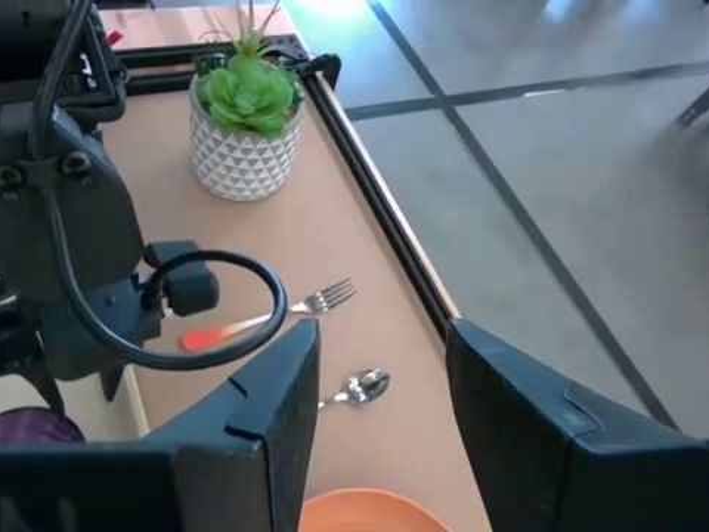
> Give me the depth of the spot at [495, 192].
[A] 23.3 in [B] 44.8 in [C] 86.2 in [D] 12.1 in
[C]
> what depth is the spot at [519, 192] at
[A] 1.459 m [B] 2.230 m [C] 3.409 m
[B]
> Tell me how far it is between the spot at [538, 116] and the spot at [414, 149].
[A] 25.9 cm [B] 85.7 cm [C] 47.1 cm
[B]
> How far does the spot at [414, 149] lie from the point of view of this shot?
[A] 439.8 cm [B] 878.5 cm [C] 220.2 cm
[C]
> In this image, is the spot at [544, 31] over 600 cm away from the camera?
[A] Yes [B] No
[B]
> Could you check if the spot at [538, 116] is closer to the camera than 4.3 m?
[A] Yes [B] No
[A]
